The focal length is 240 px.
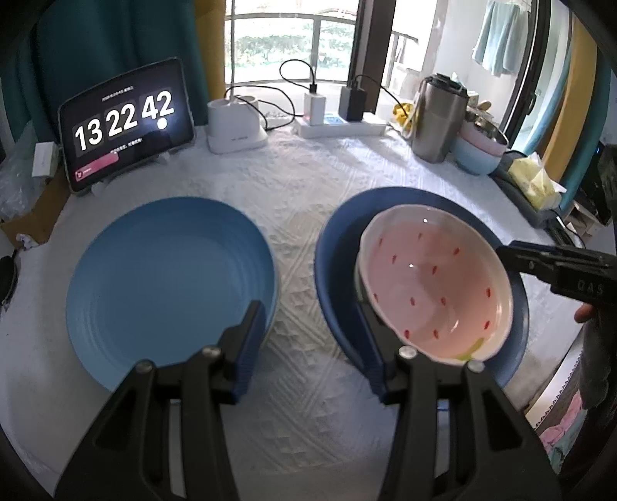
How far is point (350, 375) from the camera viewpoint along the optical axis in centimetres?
16.0

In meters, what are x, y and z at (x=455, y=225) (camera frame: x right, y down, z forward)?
(0.115, -0.018, 0.158)

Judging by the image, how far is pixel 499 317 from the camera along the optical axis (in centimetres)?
11.5

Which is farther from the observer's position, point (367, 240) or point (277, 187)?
point (277, 187)

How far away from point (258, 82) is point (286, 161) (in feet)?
5.774

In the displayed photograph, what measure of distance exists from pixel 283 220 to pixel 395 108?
390 millimetres

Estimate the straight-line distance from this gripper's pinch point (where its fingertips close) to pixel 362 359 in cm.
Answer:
4.6

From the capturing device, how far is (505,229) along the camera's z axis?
0.281 m

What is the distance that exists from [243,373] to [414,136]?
0.458 m

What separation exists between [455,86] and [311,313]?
42.3 centimetres

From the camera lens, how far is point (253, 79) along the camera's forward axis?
1.518m

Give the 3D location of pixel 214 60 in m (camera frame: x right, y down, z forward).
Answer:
(-0.162, -0.329, 0.291)

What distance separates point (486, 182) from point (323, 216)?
373 mm

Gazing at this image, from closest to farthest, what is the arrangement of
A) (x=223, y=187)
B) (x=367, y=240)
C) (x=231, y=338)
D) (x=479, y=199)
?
(x=231, y=338) < (x=367, y=240) < (x=223, y=187) < (x=479, y=199)

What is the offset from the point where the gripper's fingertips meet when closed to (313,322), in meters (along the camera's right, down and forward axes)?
(0.005, 0.025, 0.056)

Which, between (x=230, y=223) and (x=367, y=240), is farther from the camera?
(x=230, y=223)

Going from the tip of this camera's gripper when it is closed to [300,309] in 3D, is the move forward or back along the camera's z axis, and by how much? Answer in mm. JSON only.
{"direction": "forward", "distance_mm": 62}

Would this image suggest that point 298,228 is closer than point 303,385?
No

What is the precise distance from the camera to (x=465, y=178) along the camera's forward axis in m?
0.361

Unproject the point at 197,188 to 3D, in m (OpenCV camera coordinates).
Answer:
(-0.143, -0.079, 0.278)

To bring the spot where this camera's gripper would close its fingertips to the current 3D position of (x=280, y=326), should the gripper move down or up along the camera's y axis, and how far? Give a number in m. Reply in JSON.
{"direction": "down", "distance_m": 0.027}

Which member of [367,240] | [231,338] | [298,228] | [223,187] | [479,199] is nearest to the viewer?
[231,338]

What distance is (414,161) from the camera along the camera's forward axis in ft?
1.232

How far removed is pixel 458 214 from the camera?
0.170 metres

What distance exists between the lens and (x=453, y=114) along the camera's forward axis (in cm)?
29.6

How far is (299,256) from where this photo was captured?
0.742 ft
